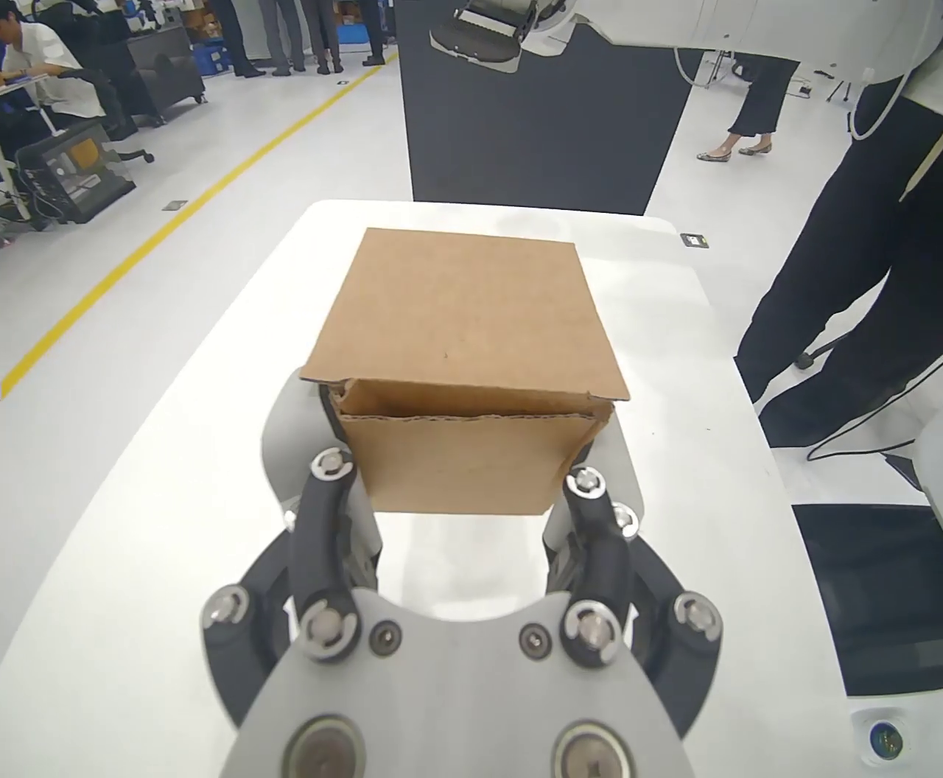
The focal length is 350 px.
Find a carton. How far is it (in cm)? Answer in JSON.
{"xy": [465, 324], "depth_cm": 10.1}
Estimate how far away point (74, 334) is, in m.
1.37
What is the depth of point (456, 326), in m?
0.10
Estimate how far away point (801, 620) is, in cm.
22.1
